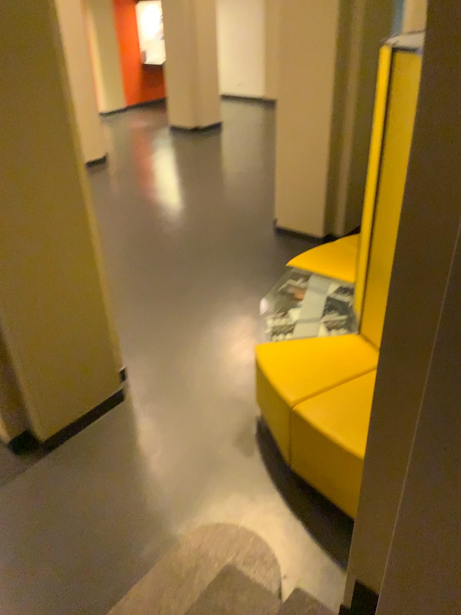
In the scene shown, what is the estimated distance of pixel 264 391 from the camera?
264cm

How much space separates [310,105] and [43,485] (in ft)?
11.6

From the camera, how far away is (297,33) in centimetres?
416

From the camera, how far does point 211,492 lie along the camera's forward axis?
102 inches

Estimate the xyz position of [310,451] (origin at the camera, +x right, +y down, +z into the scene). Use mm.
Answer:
(365, 686, 2332)

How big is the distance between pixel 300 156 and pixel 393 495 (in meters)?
3.87

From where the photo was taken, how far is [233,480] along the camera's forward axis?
2.66 metres

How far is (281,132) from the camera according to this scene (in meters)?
4.63

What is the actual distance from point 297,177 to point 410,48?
2601 millimetres

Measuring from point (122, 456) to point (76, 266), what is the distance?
107cm

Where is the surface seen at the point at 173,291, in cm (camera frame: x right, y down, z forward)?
(-49, -9, 441)

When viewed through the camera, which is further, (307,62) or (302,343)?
(307,62)

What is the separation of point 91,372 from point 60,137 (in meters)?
1.29

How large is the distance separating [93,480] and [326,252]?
89.2 inches

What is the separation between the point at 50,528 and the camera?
2449 mm

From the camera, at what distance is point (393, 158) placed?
2.20 metres

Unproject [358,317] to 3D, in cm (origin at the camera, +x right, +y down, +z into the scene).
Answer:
(68, 9, 272)

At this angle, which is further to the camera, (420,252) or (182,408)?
(182,408)

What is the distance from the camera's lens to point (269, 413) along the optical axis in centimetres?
267

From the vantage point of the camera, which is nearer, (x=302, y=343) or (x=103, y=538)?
(x=103, y=538)

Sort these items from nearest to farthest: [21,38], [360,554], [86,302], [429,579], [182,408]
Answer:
[429,579] → [360,554] → [21,38] → [86,302] → [182,408]

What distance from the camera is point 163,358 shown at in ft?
11.8

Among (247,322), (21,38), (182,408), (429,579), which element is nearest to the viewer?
(429,579)
